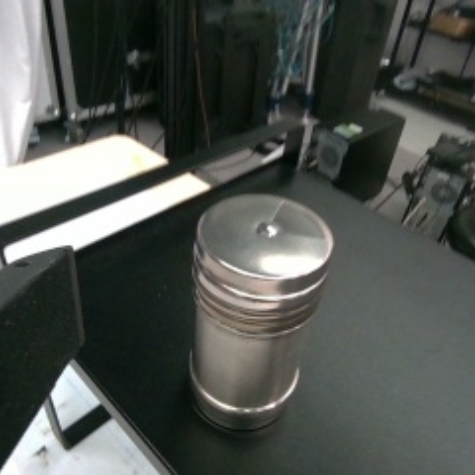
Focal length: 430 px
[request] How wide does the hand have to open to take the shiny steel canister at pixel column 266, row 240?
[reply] 1.3 inches
